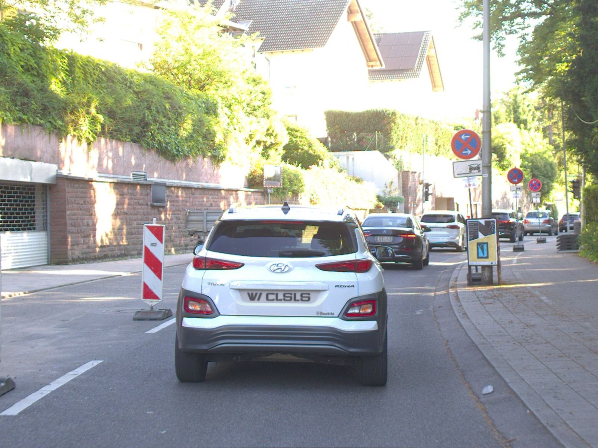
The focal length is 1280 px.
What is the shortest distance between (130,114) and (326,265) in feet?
98.3

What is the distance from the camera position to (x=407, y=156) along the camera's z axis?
77.4 meters

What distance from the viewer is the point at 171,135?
43255mm

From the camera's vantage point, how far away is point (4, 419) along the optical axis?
32.2ft

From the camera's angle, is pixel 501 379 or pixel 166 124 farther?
pixel 166 124

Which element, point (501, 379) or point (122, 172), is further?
point (122, 172)

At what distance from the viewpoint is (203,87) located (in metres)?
53.1

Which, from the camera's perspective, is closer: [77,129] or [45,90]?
[45,90]

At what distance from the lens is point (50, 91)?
33.7 metres

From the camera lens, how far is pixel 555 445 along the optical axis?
8.34m

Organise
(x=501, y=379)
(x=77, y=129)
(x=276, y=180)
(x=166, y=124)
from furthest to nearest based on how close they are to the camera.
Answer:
(x=276, y=180) → (x=166, y=124) → (x=77, y=129) → (x=501, y=379)

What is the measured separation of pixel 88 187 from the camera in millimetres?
34151

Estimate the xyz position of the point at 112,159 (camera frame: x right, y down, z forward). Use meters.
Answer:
(-5.53, -1.91, 38.08)

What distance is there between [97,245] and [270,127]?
32364 millimetres

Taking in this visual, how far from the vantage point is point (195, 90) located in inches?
1881

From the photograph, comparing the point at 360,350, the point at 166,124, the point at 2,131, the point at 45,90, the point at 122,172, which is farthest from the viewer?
the point at 166,124

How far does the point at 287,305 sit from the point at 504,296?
12.0 m

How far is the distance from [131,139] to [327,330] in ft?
99.6

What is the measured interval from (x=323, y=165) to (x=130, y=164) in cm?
3242

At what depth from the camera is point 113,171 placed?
38.0 metres

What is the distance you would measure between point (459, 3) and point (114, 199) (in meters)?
15.4

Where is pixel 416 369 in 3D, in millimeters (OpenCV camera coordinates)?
(1165, 1435, 12739)

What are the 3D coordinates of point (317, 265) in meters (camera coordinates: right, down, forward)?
(0.14, 0.33, 10.20)
